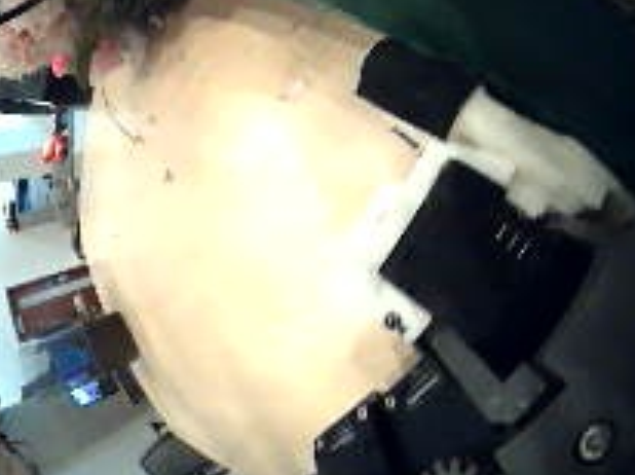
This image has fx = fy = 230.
> please estimate depth for the spot at x=337, y=155
(a) 9 cm
(b) 5 cm
(c) 2 cm
(d) 3 cm
(a) 9 cm
> Distance of the spot at x=164, y=285 from the lens?
(a) 20 cm
(b) 85 cm
(c) 41 cm
(d) 175 cm
(a) 20 cm
> distance from camera to the spot at x=152, y=374?
(a) 37 cm
(b) 153 cm
(c) 312 cm
(d) 75 cm
(a) 37 cm
